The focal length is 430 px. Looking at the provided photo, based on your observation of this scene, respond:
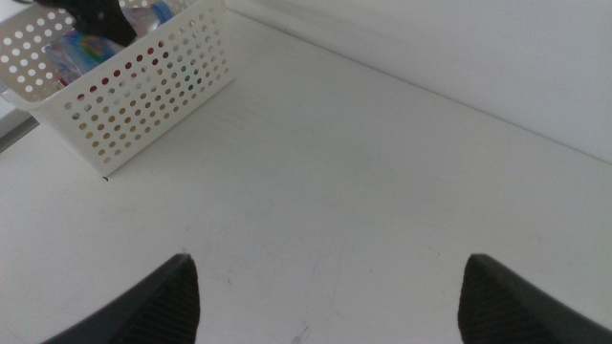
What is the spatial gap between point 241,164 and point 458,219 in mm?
264

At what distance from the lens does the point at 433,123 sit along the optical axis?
55.9cm

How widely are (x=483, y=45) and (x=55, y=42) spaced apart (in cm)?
49.2

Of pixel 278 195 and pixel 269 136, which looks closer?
pixel 278 195

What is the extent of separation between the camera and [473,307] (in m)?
0.11

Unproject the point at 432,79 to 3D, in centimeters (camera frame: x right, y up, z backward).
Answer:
(17.1, 12.3, -58.5)

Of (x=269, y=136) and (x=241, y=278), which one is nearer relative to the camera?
(x=241, y=278)

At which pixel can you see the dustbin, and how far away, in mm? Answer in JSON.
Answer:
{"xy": [143, 96], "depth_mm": 521}

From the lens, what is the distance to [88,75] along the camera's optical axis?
43.7 centimetres

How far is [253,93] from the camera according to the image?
61.6cm

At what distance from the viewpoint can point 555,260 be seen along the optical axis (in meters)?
0.44

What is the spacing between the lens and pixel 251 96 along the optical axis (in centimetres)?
61.3

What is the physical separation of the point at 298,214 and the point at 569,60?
0.33 metres

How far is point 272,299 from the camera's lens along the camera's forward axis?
43.8 cm

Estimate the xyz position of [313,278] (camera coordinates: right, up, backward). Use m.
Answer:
(0.007, -0.111, -0.448)

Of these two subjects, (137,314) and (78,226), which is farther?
(78,226)

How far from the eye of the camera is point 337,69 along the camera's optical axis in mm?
632

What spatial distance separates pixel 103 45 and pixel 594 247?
575 millimetres
